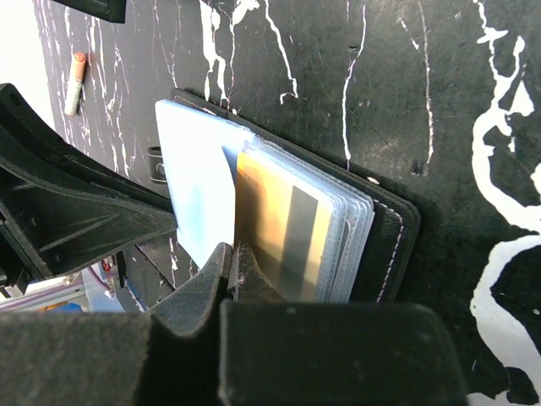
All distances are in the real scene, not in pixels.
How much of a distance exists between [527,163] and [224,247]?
0.317ft

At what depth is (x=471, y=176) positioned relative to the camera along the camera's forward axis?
0.092 m

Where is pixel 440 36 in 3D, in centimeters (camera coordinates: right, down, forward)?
(4.1, -4.0, 9.1)

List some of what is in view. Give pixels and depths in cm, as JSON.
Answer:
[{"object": "small orange-tipped stick", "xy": [74, 80], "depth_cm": 39.2}]

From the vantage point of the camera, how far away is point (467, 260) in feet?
0.318

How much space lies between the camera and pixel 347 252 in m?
0.114

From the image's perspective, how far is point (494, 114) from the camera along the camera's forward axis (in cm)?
8.5

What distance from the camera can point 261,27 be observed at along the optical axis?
14.2 cm

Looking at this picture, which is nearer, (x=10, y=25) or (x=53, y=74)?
(x=53, y=74)

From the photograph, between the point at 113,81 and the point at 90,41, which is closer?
the point at 113,81

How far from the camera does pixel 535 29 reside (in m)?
0.077

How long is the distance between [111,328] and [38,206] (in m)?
0.196

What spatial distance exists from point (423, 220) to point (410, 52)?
0.148ft

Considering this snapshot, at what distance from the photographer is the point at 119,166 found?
1.130ft

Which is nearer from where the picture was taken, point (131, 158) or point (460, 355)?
point (460, 355)

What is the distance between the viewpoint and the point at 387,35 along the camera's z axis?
102 millimetres

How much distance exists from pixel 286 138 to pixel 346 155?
0.101ft

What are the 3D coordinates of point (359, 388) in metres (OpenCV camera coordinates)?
(0.007, 0.015, 0.030)
